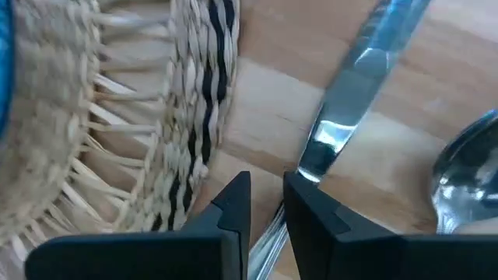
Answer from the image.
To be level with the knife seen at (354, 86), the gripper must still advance 0.4 in.
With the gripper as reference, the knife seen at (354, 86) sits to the right.
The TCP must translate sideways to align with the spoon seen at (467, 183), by 3.1 in to the right.
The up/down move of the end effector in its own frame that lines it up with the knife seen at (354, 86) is 1.6 in up.
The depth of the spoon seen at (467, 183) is 4.0 in.
